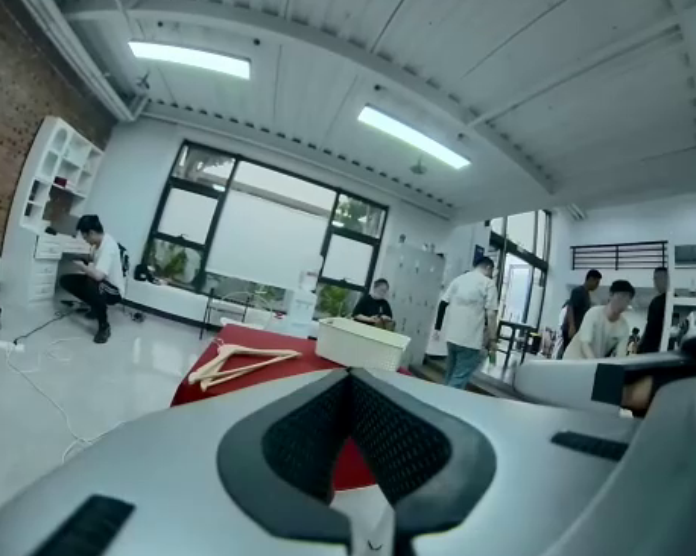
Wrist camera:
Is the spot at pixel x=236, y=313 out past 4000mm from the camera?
no
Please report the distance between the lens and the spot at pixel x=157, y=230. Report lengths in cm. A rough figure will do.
280cm
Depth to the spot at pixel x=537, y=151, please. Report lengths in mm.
1857mm
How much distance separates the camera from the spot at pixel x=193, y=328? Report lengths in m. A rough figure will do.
2.75m
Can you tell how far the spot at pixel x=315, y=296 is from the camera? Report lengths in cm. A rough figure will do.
299cm
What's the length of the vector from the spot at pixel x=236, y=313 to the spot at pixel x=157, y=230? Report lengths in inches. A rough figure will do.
71in
